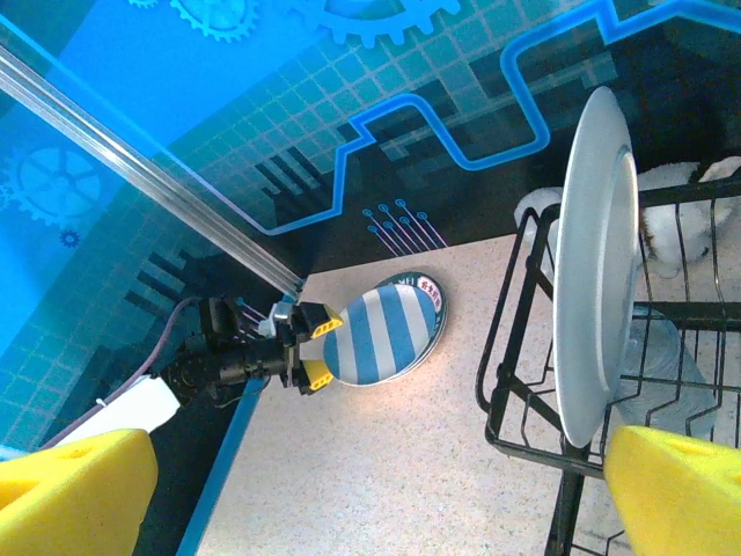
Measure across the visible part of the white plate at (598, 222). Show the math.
Actual span: about 18.5 cm
Edges: (582, 446), (609, 90)
Span in the image = sqrt((609 - 582)^2 + (446 - 90)^2) = 357 px
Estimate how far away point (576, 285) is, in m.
0.20
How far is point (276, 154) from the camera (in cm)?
73.5
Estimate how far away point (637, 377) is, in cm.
31.3
